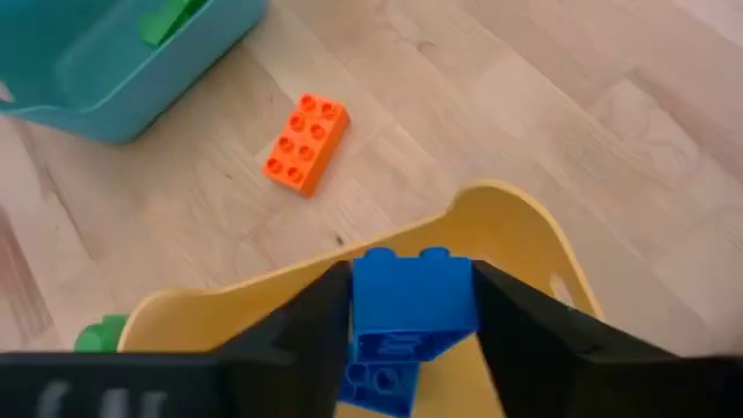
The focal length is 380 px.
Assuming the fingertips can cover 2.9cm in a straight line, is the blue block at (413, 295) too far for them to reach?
No.
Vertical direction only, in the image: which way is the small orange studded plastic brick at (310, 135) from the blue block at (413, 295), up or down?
Up.
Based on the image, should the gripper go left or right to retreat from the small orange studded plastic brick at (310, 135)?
Right.
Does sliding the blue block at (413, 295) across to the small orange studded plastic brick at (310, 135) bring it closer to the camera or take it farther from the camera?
Farther.
